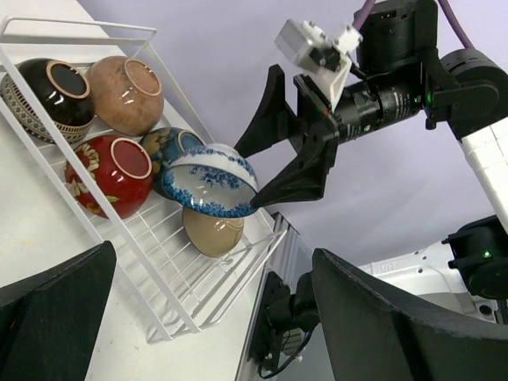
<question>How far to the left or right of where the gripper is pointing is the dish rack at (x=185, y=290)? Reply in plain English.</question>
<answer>6.1 cm left, roughly.</answer>
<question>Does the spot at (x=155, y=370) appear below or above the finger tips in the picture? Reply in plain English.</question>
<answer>The spot at (x=155, y=370) appears below the finger tips in the picture.</answer>
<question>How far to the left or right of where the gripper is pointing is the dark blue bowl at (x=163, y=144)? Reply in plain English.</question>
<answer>9.1 cm left, roughly.</answer>
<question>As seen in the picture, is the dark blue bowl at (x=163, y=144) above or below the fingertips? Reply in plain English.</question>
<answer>In the picture, the dark blue bowl at (x=163, y=144) is above the fingertips.</answer>
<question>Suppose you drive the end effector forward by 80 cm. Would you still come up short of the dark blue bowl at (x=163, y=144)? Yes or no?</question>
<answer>no</answer>
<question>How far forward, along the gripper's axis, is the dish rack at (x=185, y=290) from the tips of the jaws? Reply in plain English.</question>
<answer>Roughly 17.3 cm.</answer>
